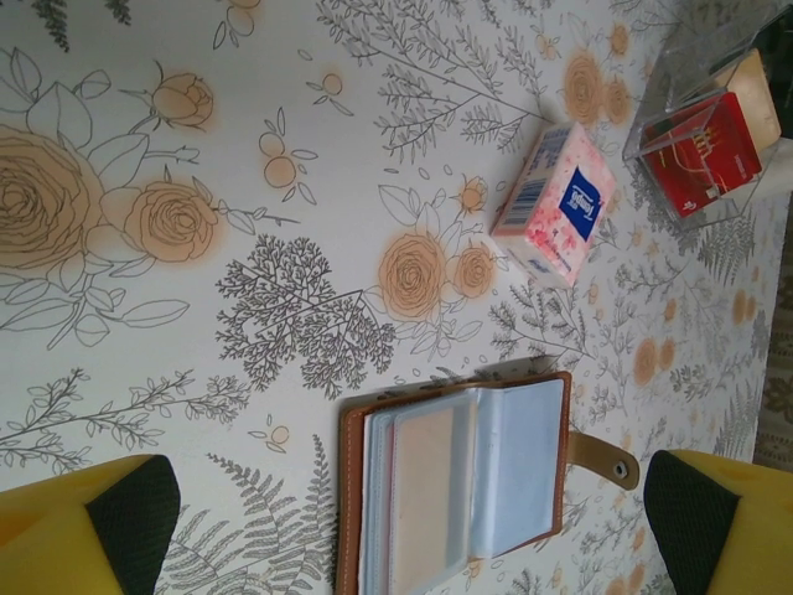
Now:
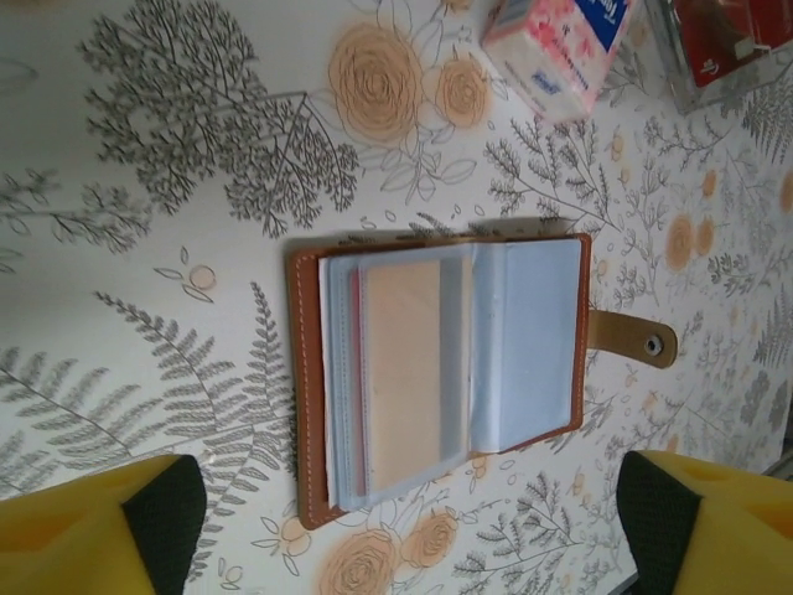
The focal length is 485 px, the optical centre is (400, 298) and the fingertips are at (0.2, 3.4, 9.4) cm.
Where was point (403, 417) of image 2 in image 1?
[419, 534]
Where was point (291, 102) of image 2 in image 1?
[352, 298]
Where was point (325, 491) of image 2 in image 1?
out of view
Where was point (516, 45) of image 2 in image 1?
[517, 242]
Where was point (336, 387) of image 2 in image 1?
[371, 514]
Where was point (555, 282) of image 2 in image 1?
[542, 415]
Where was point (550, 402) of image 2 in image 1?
[535, 511]
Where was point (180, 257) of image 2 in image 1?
[266, 421]
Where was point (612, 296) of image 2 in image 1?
[588, 413]
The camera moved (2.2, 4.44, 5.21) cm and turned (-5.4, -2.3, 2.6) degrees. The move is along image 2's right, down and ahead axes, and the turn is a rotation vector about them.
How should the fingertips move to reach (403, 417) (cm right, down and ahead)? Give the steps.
In image 1: (419, 534)
Lens distortion: small
Without the rotation = (419, 534) rotated by (5.4, 2.3, -2.6) degrees = (447, 479)
Disparity in y = 479 - 417 = 62 px
Pixels from centre = 479 - 298 = 181 px
Depth = (focal length * move down - pixels from centre * move ahead) / disparity = (485 * 4.44 - 181 * 5.21) / 62 = (2153.4 - 943.01) / 62 = 1210.39 / 62 = 19.5 cm
Right of the camera = (x - centre x) * depth / focal length = (403 - 400) * 19.5 / 485 = 0.1 cm
Down from the camera = (y - centre y) * depth / focal length = (417 - 298) * 19.5 / 485 = 4.8 cm
Offset = (right, down, depth) - fingertips = (0.1, 4.8, 19.5) - (0.2, 3.4, 9.4) = (-0.1, 1.4, 10.1) cm
Between the fingers? no
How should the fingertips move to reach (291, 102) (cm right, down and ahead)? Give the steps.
In image 1: (352, 298)
Lens distortion: small
Without the rotation = (352, 298) rotated by (5.4, 2.3, -2.6) degrees = (370, 254)
Disparity in y = 254 - 102 = 152 px
Pixels from centre = 254 - 298 = -44 px
Depth = (focal length * move down - pixels from centre * move ahead) / disparity = (485 * 4.44 - (-44) * 5.21) / 152 = (2153.4 - (-229.24)) / 152 = 2382.64 / 152 = 15.7 cm
Right of the camera = (x - centre x) * depth / focal length = (291 - 400) * 15.7 / 485 = -3.5 cm
Down from the camera = (y - centre y) * depth / focal length = (102 - 298) * 15.7 / 485 = -6.3 cm
Offset = (right, down, depth) - fingertips = (-3.5, -6.3, 15.7) - (0.2, 3.4, 9.4) = (-3.7, -9.7, 6.3) cm
Between the fingers? no
